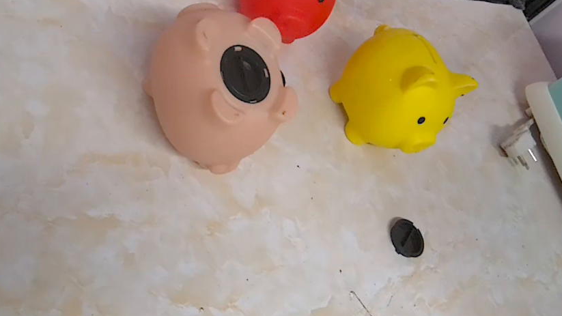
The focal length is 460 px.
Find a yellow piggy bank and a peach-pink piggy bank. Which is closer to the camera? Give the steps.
Yellow piggy bank: at (397, 89), depth ≈ 42.7 cm
Peach-pink piggy bank: at (216, 84), depth ≈ 32.1 cm
Depths: 32.1 < 42.7
Closer to the camera: peach-pink piggy bank
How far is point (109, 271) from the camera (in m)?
0.33
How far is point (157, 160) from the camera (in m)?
0.39
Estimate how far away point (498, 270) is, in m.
0.50
